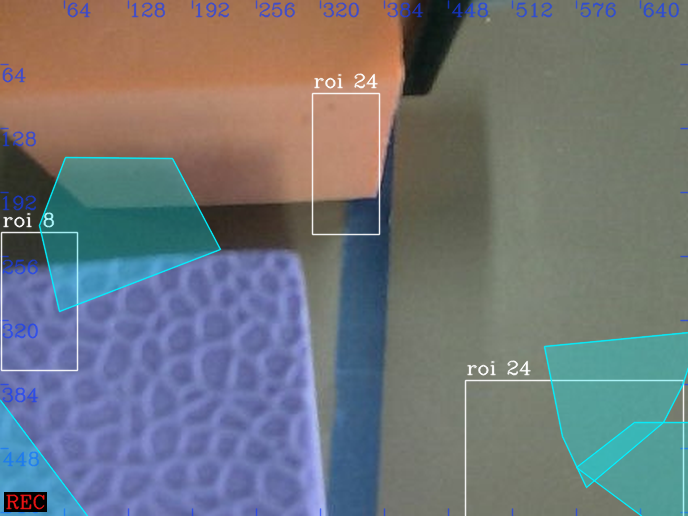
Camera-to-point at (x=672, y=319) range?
163 millimeters
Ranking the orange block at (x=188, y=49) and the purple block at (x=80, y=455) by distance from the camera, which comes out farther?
the orange block
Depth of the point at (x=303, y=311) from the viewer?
95 millimeters
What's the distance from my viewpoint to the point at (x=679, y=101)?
173 millimeters
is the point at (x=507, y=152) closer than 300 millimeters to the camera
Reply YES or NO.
YES
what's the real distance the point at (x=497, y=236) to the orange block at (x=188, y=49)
82 millimeters
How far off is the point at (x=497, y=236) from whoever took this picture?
164 millimeters
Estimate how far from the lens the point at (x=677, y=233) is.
167 millimeters
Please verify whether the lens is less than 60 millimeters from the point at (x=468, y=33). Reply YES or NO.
NO
